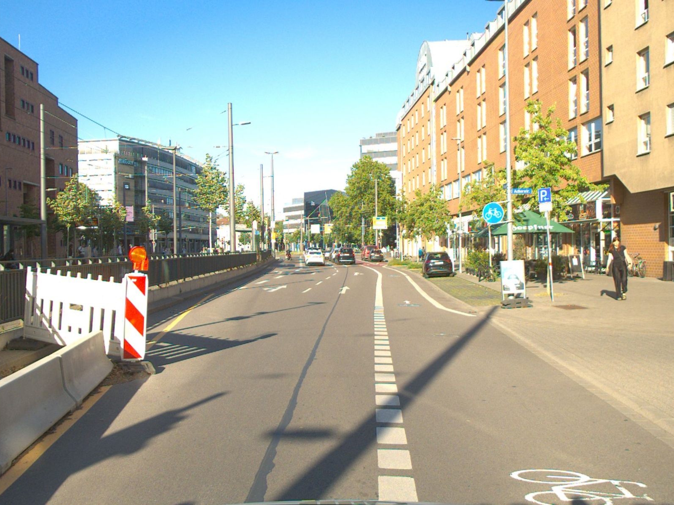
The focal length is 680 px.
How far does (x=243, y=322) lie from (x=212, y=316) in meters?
1.86

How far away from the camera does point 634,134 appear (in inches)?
1232

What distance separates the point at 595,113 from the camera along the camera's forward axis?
1451 inches

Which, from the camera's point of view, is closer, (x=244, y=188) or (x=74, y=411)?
(x=74, y=411)

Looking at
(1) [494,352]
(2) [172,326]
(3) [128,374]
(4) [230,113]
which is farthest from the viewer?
(4) [230,113]

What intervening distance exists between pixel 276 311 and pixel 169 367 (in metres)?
9.13

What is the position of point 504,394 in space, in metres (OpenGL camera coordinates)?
(1.88, -1.52, -7.69)

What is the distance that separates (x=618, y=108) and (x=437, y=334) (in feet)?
79.0

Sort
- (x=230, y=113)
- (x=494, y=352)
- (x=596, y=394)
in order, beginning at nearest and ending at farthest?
1. (x=596, y=394)
2. (x=494, y=352)
3. (x=230, y=113)

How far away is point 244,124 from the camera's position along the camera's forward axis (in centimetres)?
4100

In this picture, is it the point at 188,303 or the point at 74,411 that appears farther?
the point at 188,303

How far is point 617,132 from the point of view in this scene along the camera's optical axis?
32.9m

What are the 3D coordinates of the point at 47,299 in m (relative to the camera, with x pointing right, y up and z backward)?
(-4.07, -0.62, -9.46)

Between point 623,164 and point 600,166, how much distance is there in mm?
3925

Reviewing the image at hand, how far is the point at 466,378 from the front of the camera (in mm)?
8553

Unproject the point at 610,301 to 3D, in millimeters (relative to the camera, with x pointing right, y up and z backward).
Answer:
(7625, -1309, -19213)

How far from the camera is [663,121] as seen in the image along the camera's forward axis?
94.7 feet

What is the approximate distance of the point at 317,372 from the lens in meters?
8.98

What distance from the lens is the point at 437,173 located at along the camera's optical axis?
78.3 m

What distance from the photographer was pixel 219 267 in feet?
109

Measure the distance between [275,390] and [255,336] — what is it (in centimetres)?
490

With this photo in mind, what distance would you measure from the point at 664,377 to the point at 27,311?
334 inches

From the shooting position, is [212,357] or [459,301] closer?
[212,357]
